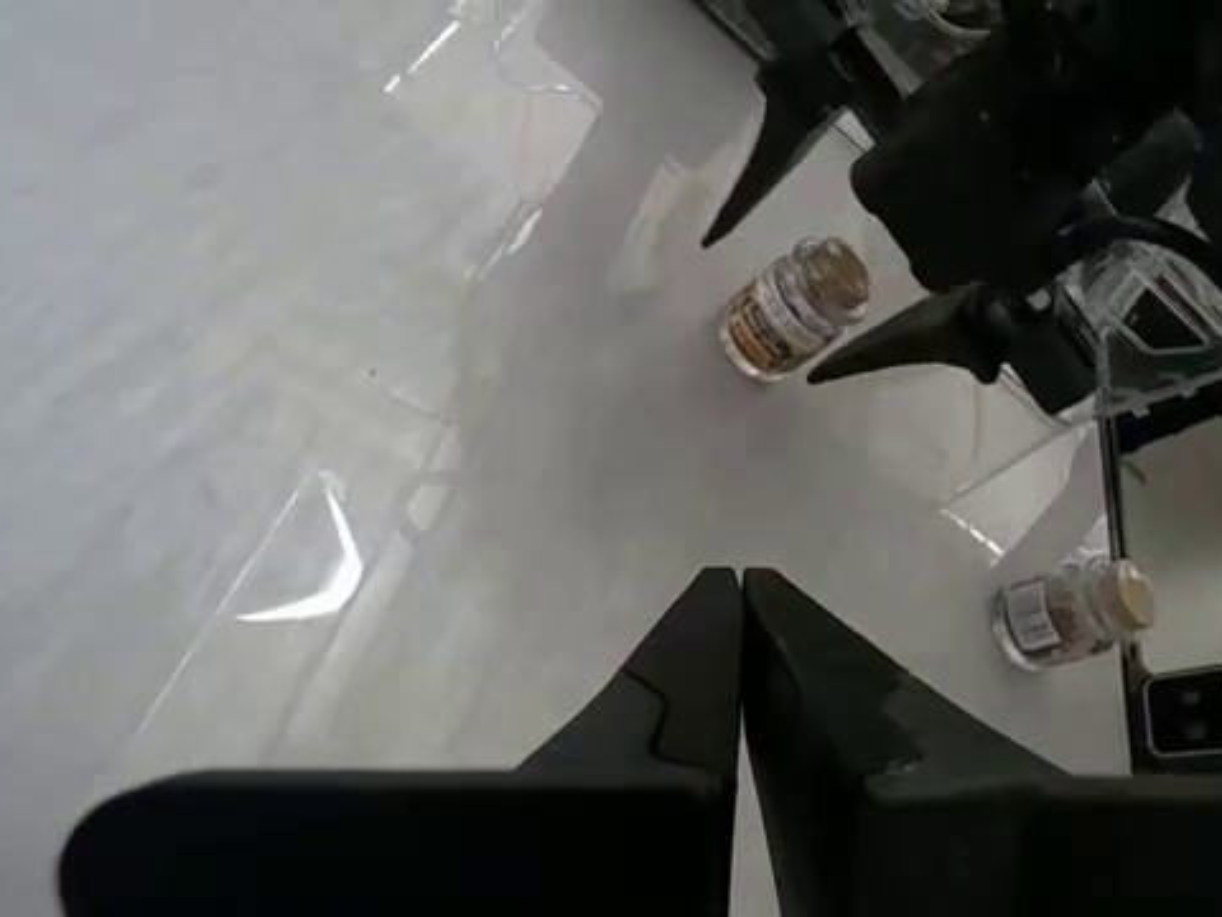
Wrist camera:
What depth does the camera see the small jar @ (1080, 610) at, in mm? 352 mm
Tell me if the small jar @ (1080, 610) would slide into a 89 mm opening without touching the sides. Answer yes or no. Yes
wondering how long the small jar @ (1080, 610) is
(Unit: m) 0.066 m
